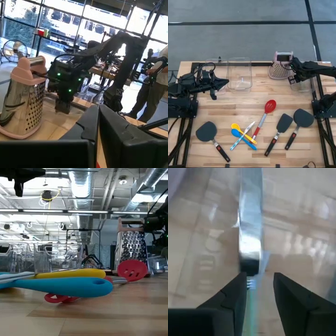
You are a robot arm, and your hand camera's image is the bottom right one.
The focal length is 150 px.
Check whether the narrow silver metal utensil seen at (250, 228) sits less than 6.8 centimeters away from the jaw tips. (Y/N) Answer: Y
